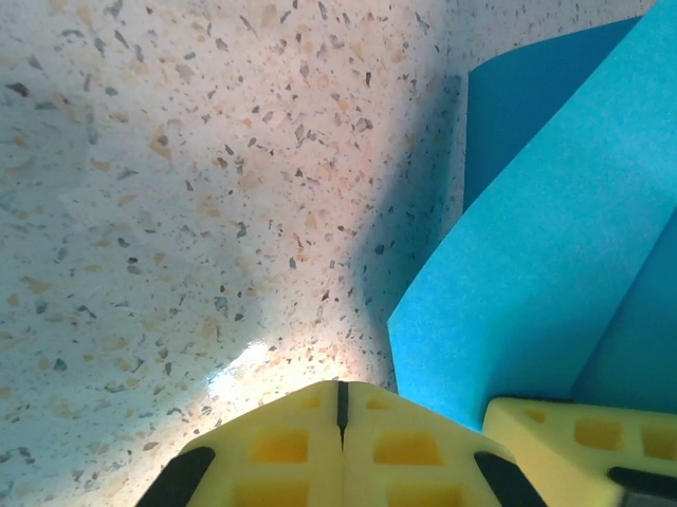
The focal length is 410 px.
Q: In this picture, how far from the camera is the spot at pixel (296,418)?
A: Around 7.3 centimeters.
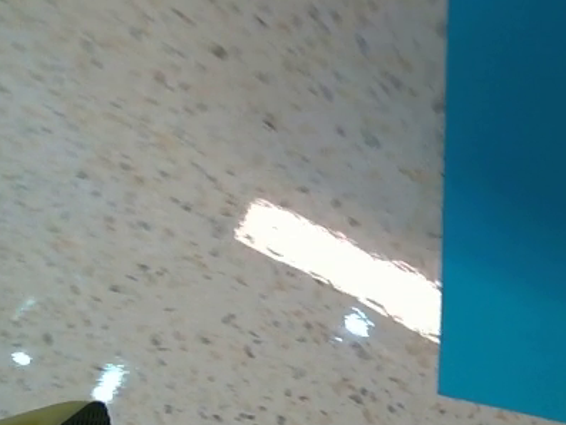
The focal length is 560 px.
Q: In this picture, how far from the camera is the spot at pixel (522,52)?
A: Around 11.2 centimeters.
